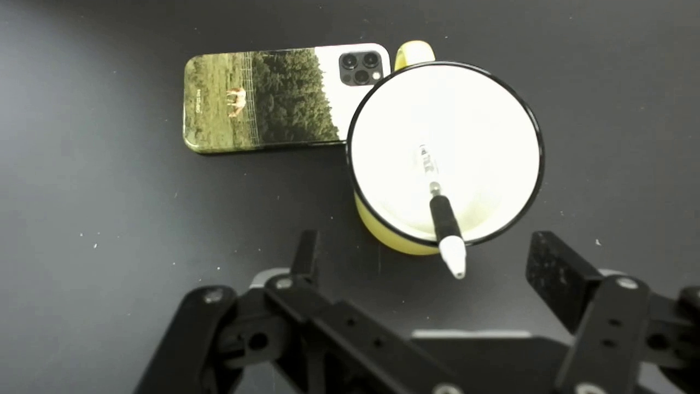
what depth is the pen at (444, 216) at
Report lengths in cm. 18.2 cm
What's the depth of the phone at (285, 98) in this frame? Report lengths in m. 0.285 m
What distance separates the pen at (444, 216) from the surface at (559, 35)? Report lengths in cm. 21.7 cm
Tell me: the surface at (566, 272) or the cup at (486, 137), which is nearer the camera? The surface at (566, 272)
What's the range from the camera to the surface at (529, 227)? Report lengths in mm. 271 mm
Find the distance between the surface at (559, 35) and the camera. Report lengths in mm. 308 mm
